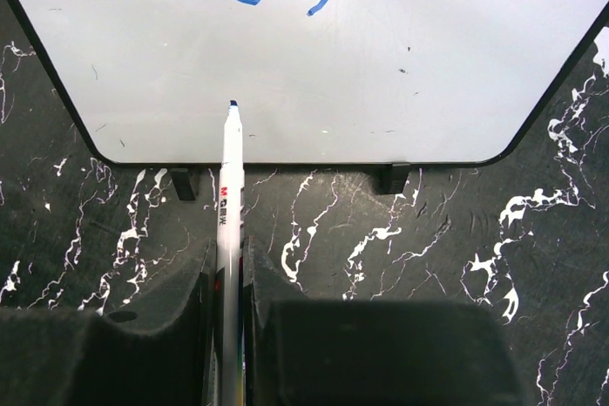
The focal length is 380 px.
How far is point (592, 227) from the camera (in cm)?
29.6
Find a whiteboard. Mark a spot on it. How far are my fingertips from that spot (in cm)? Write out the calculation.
Where the fingertips would meet: at (230, 247), depth ≈ 14.9 cm
Whiteboard: at (402, 77), depth ≈ 21.2 cm
Ahead = object depth - fingertip depth = 21.2 - 14.9 = 6.3 cm
Right of the fingertips ≈ 9.4 cm
Down from the fingertips ≈ -8.9 cm
Total distance = √(ahead² + right² + down²) = √(6.3² + 9.4² + (-8.9)²) = 14.4 cm
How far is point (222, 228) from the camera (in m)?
0.140
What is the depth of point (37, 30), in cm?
20.1
